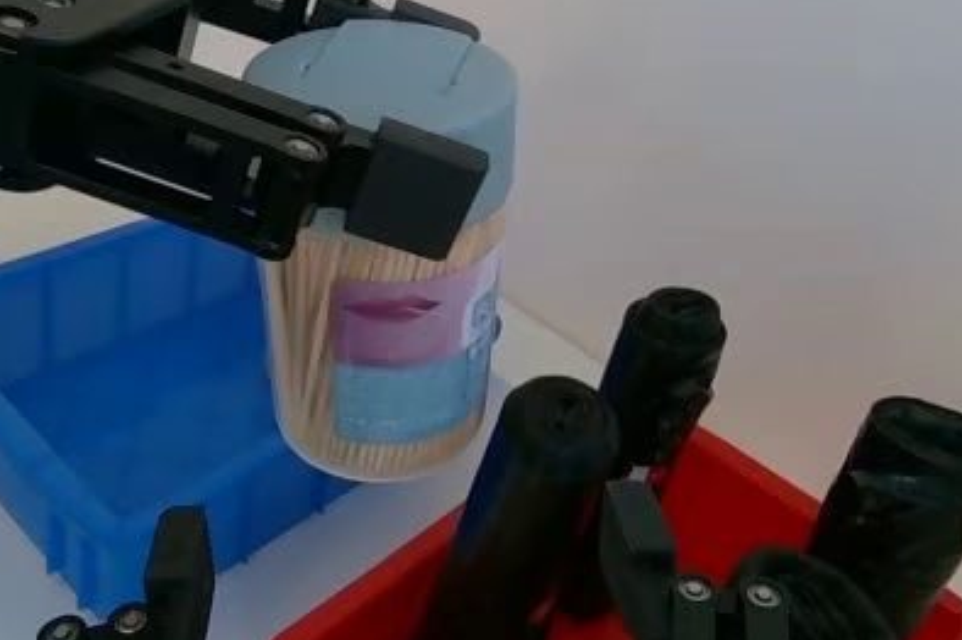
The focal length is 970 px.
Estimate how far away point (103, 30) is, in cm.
13.3
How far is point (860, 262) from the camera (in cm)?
46.8
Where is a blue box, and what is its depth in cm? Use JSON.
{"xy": [98, 367], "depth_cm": 51.3}
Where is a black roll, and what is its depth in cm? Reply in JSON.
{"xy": [548, 460], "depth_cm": 28.1}
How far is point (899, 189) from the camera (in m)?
0.446
